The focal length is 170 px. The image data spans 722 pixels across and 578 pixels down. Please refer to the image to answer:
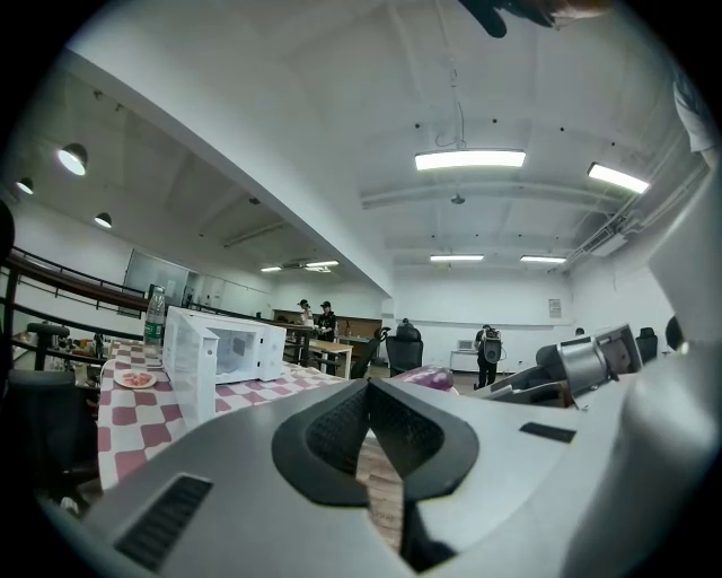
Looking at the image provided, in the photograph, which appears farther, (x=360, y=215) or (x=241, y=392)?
(x=360, y=215)

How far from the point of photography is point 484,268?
447.0cm

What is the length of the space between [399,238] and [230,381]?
4.373 m

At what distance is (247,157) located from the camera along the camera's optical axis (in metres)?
1.095

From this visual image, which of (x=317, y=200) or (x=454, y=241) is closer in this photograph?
(x=317, y=200)

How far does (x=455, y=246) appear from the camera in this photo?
161.75 inches

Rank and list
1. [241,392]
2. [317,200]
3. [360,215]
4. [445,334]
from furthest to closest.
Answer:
[445,334] > [360,215] > [317,200] > [241,392]

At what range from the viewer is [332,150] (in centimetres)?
214.9

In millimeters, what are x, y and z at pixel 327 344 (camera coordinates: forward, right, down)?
(2525, -565, 818)

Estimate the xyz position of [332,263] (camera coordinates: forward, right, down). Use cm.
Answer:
(485.9, -93.7, -82.0)

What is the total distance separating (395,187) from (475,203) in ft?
5.116

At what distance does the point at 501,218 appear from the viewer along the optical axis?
2.847 metres

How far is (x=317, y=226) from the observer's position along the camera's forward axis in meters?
2.048

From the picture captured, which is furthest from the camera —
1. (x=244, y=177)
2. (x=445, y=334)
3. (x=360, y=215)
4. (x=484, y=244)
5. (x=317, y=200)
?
(x=445, y=334)

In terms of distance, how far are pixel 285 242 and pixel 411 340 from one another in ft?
14.966

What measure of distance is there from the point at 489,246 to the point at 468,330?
91.31 inches

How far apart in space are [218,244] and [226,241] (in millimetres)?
296

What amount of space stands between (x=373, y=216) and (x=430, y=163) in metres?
2.104

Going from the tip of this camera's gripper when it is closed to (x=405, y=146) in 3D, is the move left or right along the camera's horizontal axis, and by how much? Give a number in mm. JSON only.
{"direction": "right", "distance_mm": 591}

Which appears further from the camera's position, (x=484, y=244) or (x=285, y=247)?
(x=285, y=247)

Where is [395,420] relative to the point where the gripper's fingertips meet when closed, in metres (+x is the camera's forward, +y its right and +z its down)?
(-0.032, 0.008, 0.015)

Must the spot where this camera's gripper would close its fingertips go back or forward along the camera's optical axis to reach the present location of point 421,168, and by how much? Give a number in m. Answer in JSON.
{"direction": "forward", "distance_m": 1.490}

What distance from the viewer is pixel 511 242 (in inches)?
134.34

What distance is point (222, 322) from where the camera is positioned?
1.661 feet

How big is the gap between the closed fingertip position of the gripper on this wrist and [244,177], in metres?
1.846

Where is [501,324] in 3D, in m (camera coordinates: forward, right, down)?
(3.997, 3.845, 0.922)

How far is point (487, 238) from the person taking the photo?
3.563 metres
